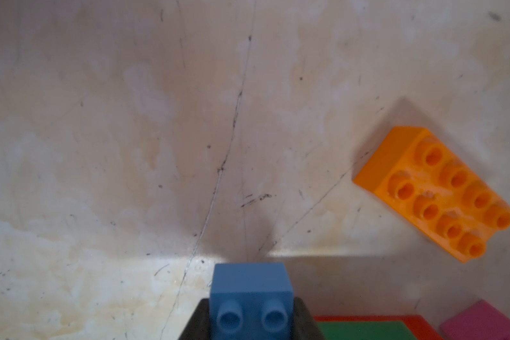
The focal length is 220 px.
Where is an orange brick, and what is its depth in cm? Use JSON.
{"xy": [414, 173], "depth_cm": 9.3}
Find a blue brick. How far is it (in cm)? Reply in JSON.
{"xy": [251, 291], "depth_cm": 8.4}
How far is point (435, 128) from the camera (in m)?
0.106
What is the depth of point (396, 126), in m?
0.103
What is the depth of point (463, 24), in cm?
9.4
